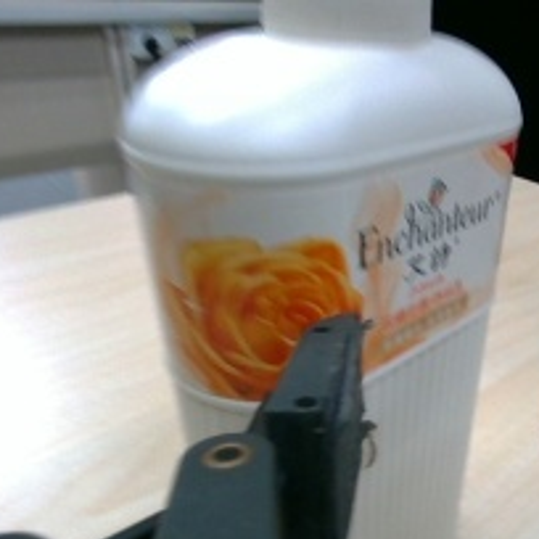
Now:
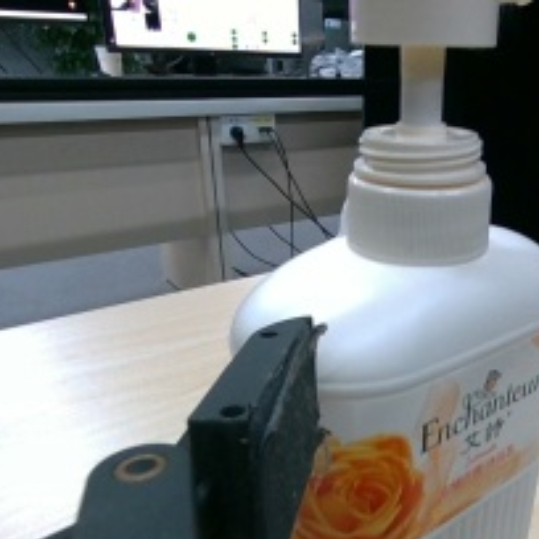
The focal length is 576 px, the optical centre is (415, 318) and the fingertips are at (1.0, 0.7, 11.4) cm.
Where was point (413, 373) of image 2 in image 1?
[346, 161]
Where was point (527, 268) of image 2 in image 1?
[475, 68]
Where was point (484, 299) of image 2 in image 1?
[427, 90]
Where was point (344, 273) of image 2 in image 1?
[266, 59]
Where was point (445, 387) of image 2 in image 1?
[383, 188]
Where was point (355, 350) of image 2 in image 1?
[275, 131]
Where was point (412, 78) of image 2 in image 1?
out of view
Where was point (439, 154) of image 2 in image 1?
out of view
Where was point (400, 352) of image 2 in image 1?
[329, 135]
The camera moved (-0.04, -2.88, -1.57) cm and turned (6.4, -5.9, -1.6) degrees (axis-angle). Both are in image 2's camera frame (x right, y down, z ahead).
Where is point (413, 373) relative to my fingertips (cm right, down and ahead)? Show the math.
In image 1: (346, 161)
Lens distortion: small
Corrected for the turn = (346, 161) rotated by (-6.4, 5.9, 1.6) degrees = (410, 228)
Disparity in y = 228 - 373 = -145 px
Pixels from centre = 228 - 318 = -90 px
Depth = (focal length * move down - pixels from centre * move ahead) / disparity = (576 * (-2.88) - (-90) * (-1.57)) / (-145) = (-1658.88 - 141.3) / (-145) = -1800.18 / (-145) = 12.4 cm
Right of the camera = (x - centre x) * depth / focal length = (413 - 415) * 12.4 / 576 = 0.0 cm
Down from the camera = (y - centre y) * depth / focal length = (373 - 318) * 12.4 / 576 = 1.2 cm
Offset = (right, down, depth) - fingertips = (0.0, 1.2, 12.4) - (1.0, 0.7, 11.4) = (-1.0, 0.5, 1.0) cm
Between the fingers? maybe
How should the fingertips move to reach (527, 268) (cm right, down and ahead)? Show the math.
In image 1: (475, 68)
Lens distortion: small
Corrected for the turn = (475, 68) rotated by (-6.4, 5.9, 1.6) degrees = (538, 140)
Disparity in y = 140 - 268 = -128 px
Pixels from centre = 140 - 318 = -178 px
Depth = (focal length * move down - pixels from centre * move ahead) / disparity = (576 * (-2.88) - (-178) * (-1.57)) / (-128) = (-1658.88 - 279.46) / (-128) = -1938.34 / (-128) = 15.1 cm
Right of the camera = (x - centre x) * depth / focal length = (527 - 415) * 15.1 / 576 = 2.9 cm
Down from the camera = (y - centre y) * depth / focal length = (268 - 318) * 15.1 / 576 = -1.3 cm
Offset = (right, down, depth) - fingertips = (2.9, -1.3, 15.1) - (1.0, 0.7, 11.4) = (1.9, -2.0, 3.7) cm
Between the fingers? no
